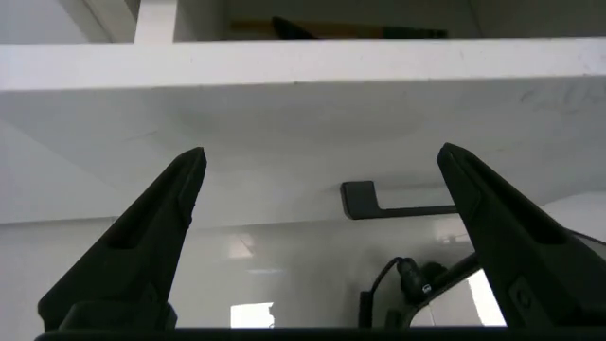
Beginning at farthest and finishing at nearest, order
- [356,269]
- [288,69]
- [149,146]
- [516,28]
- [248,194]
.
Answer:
[516,28] → [356,269] → [248,194] → [149,146] → [288,69]

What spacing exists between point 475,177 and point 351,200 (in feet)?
0.31

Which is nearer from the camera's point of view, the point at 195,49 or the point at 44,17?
the point at 195,49

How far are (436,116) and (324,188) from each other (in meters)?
0.09

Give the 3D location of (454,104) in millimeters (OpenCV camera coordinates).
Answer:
(65, -31, 132)

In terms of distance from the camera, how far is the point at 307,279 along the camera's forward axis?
9.97 inches

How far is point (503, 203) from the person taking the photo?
9.6 cm

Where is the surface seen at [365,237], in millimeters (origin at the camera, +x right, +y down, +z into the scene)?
(55, 51, 269)

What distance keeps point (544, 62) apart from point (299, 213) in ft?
0.58

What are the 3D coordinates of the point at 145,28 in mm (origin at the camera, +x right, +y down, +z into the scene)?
(-81, -78, 161)

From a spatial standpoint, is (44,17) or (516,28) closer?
(44,17)

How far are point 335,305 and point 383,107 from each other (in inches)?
6.95

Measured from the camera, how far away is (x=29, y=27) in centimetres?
15.7

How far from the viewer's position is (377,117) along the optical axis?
0.448 ft

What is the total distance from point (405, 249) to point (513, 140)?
0.13m

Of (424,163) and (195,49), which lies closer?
(195,49)

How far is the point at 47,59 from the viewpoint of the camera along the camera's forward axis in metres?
0.11

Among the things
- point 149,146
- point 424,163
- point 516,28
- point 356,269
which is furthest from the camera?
point 516,28

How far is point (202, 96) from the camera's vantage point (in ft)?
0.38

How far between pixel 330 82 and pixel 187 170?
0.201 ft

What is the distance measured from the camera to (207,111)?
123 millimetres

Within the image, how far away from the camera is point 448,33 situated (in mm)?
336

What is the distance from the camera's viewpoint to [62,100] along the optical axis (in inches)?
4.46
